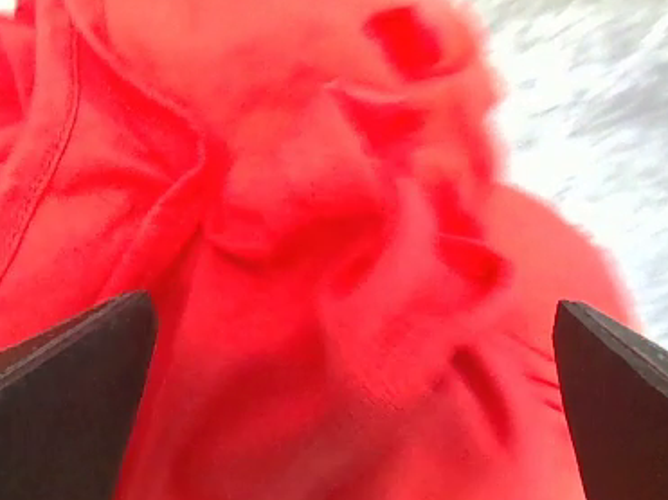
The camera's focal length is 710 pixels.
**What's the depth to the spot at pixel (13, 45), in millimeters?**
about 185mm

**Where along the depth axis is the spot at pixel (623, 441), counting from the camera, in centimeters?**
about 10.4cm

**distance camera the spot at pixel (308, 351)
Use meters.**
about 0.169m

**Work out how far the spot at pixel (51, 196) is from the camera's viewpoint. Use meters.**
about 0.172m

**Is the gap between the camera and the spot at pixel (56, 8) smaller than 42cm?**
yes

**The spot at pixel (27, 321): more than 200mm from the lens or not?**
no

